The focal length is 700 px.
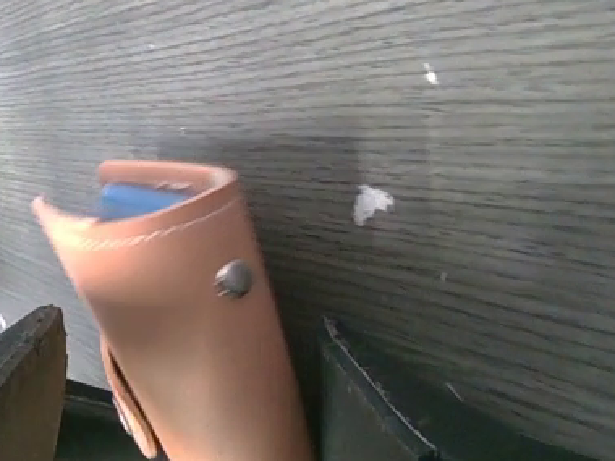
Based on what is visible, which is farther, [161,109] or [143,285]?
[161,109]

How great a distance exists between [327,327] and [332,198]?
0.03 metres

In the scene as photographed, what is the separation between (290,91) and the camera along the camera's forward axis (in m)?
0.14

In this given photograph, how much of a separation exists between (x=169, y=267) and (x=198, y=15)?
0.07m

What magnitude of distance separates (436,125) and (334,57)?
0.03 meters

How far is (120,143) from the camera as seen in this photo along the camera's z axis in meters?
0.20

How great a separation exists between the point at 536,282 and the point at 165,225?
0.06 metres

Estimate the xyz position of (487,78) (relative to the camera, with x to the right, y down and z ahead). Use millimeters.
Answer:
(27, -23, 112)

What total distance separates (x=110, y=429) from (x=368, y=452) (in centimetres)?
11.6

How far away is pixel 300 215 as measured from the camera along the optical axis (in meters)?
0.15

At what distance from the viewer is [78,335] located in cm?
26.7

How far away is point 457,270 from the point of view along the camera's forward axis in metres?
0.12

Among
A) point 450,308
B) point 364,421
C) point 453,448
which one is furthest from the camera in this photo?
point 450,308

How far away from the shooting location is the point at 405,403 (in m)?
0.10

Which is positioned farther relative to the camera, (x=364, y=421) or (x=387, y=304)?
(x=387, y=304)

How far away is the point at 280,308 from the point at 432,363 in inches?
1.69

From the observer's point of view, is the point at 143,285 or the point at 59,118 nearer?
the point at 143,285

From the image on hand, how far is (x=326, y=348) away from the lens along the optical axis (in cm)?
13.0

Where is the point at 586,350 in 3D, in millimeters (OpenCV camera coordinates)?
(41, 18, 110)

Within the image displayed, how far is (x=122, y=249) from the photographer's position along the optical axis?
0.12m

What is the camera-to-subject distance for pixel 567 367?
0.11m

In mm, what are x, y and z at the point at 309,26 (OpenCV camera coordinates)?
(0, -39, 136)

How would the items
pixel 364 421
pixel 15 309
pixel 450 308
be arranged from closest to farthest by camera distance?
pixel 364 421 → pixel 450 308 → pixel 15 309
